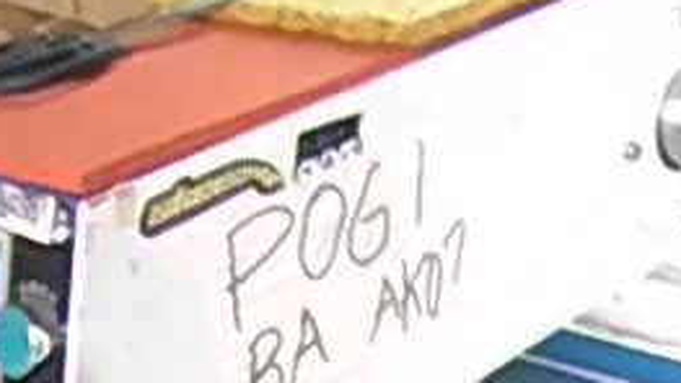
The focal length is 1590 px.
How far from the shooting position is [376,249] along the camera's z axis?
2.202ft

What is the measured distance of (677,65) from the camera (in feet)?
2.681

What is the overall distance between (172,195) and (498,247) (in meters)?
0.206

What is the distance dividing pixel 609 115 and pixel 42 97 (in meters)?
0.279

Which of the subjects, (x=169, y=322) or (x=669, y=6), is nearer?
(x=169, y=322)

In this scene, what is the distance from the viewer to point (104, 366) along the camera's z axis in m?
0.568

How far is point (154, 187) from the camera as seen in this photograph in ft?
1.858

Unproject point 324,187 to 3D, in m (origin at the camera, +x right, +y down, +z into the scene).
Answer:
(-0.006, -0.002, 0.637)

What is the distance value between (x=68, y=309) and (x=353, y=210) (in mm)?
145

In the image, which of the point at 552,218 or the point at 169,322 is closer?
the point at 169,322

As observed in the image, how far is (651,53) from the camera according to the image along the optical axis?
0.793 meters

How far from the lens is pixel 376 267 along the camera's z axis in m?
0.673

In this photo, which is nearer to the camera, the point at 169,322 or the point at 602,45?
the point at 169,322

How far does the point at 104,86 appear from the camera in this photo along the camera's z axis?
67.7cm

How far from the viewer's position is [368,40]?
0.679 meters

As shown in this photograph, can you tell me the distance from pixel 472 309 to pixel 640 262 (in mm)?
143

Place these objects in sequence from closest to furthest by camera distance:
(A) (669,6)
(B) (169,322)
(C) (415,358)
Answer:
(B) (169,322), (C) (415,358), (A) (669,6)

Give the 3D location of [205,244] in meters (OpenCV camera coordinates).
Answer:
(-0.050, 0.020, 0.590)

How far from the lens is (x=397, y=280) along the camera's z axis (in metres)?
0.684

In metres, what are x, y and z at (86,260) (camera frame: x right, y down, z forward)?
(-0.088, 0.024, 0.550)

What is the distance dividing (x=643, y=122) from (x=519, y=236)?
108mm

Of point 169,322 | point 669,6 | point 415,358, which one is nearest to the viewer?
point 169,322

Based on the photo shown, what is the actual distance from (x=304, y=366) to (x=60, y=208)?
14.2 cm
